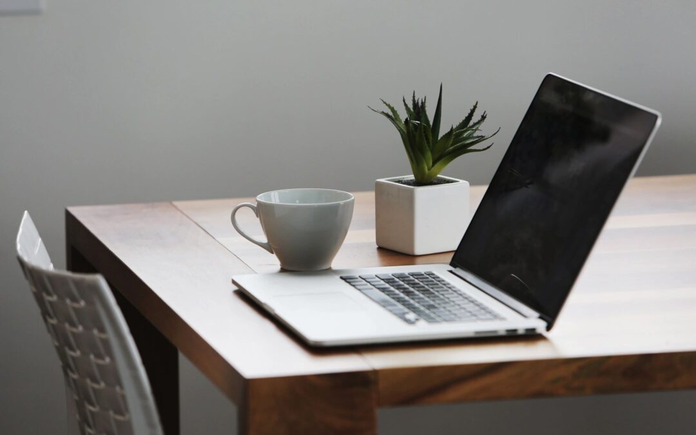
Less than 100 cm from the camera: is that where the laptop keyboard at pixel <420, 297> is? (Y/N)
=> N.
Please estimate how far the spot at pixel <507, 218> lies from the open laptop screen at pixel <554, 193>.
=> Approx. 76 mm.
